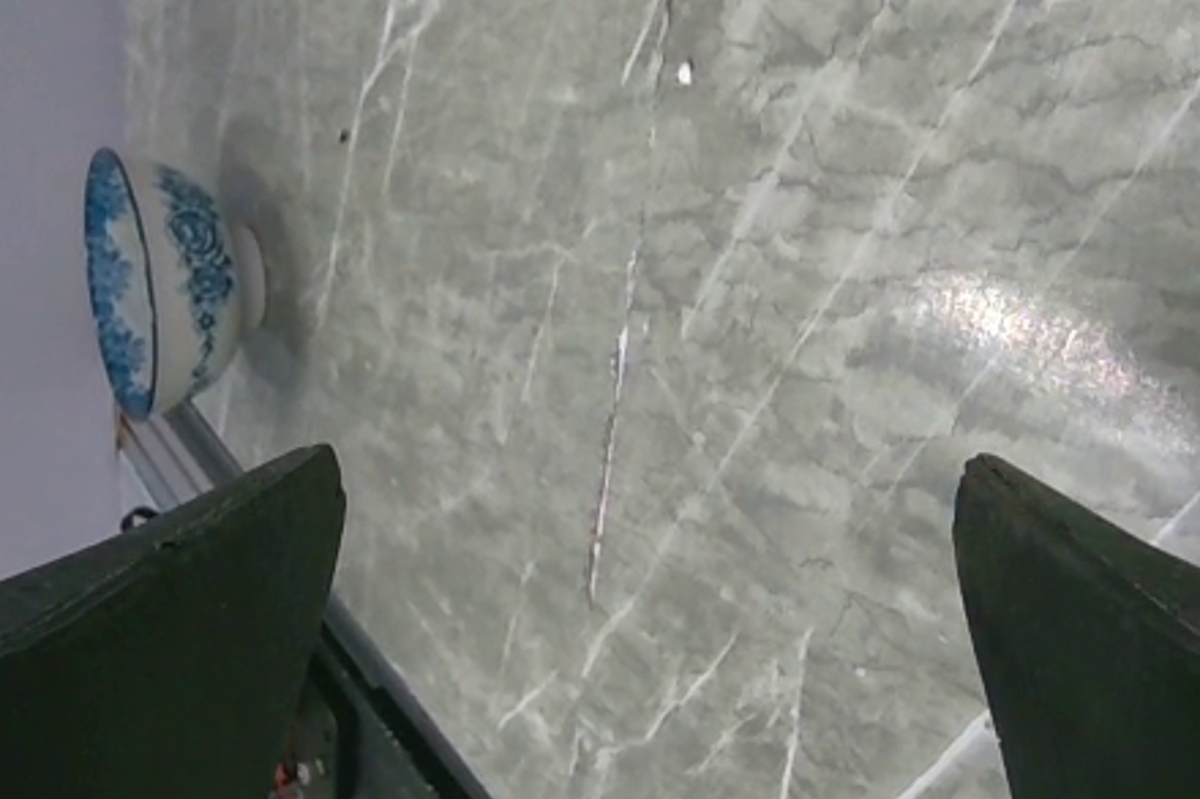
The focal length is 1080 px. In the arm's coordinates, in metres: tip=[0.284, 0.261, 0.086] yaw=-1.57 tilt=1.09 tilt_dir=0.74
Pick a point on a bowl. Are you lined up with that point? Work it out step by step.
Bowl: at (175, 279)
Where the gripper would land if it went straight down: (973, 406)
Error right in the picture ≈ -0.339 m
Error up in the picture ≈ -0.001 m
Picture right, in the arm's axes = (cos(yaw), sin(yaw)) = (cos(-1.57), sin(-1.57)) = (0.001, -1.000)
Picture up, in the arm's axes = (-sin(yaw), cos(yaw)) = (1.000, 0.001)
Move = error right × picture right + error up × picture up = -0.339 × (0.001, -1.000) + (-0.001) × (1.000, 0.001) = (-0.001, 0.339) m
New position = tip + move = (0.284, 0.261) + (-0.001, 0.339) = (0.283, 0.600) m
Distance to move = √((-0.001)² + 0.339²) = 0.339 m
Lined up (within 0.02 m)? 0.339 ≥ 0.02, so no
